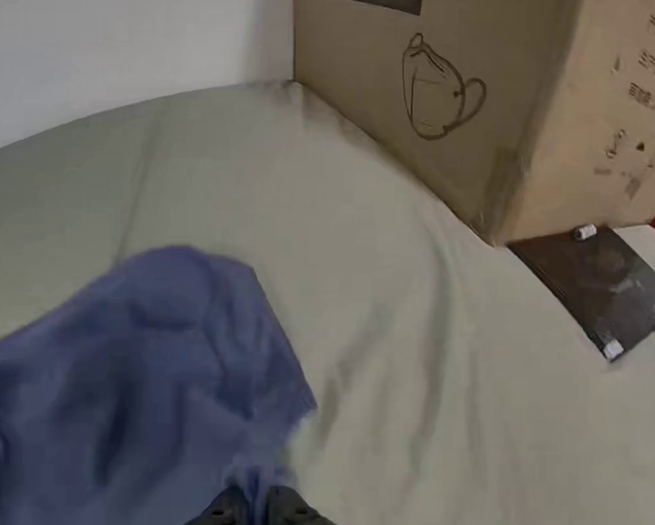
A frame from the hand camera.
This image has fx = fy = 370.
**Question:** What is the true 3D distance from the surface at x=572, y=354 to the surface at x=382, y=115? Answer in cm. Answer in JSON.
**Answer:** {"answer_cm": 38.7}

**Question:** Please report the distance between the lens and the surface at x=572, y=354. Answer in cm. Answer in JSON.
**Answer:** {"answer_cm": 28.3}

**Question:** Compare the depth of the surface at x=505, y=493 and the surface at x=382, y=115; which is closer to the camera? Answer in JSON.
**Answer:** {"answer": "surface at x=505, y=493"}

**Question:** I want to know how far the surface at x=455, y=323 is from the camera. Answer in cm. Answer in JSON.
**Answer:** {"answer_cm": 28.7}

